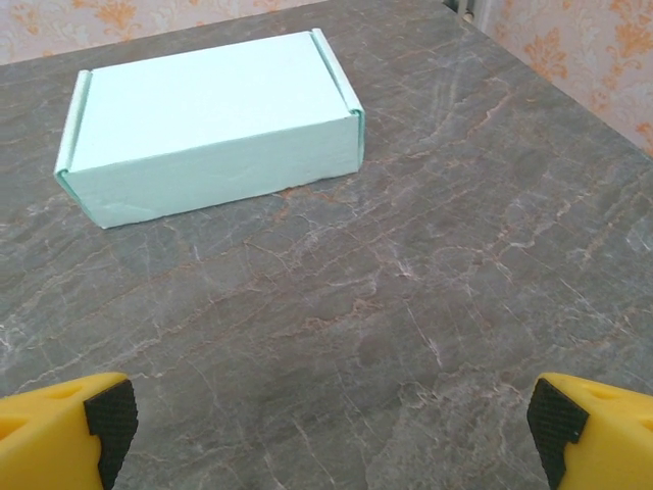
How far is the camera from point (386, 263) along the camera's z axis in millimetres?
195

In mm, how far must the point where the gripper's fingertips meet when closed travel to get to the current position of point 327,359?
74

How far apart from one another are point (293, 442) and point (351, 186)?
0.452 feet

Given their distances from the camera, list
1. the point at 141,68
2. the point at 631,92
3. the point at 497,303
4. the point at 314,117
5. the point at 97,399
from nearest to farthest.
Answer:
the point at 97,399, the point at 497,303, the point at 314,117, the point at 141,68, the point at 631,92

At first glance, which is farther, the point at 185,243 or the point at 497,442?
the point at 185,243

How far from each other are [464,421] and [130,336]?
14.6 centimetres

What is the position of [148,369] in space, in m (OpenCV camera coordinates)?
(-0.077, 0.054, 0.168)

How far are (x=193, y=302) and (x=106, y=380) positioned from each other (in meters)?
0.105

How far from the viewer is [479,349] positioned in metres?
0.165

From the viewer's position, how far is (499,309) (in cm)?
17.6

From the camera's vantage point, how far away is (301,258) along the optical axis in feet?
0.655

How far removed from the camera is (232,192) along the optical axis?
222 mm

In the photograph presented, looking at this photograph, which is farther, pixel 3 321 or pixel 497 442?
pixel 3 321

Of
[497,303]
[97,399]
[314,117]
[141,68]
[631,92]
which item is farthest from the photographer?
[631,92]

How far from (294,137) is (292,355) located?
10.9 centimetres

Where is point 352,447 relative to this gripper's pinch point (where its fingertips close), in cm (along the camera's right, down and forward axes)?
(0.8, 4.0, 5.1)

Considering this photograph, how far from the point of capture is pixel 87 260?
207mm

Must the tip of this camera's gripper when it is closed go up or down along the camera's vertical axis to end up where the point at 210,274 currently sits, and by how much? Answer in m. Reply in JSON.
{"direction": "up", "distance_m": 0.019}

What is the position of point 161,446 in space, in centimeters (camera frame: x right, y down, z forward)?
(-6.3, 7.7, 14.8)

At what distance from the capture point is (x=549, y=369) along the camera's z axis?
0.158m

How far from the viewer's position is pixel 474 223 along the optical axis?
208 mm

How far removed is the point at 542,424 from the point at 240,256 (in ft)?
0.497

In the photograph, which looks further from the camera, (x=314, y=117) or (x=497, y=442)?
(x=314, y=117)

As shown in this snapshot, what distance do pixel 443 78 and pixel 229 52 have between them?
15.7cm

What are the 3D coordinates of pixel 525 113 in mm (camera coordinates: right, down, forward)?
(131, -86, 265)

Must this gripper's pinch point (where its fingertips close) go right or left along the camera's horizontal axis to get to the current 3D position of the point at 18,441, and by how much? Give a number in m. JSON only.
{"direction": "left", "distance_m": 0.049}

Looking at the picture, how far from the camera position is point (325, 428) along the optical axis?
14.9 centimetres
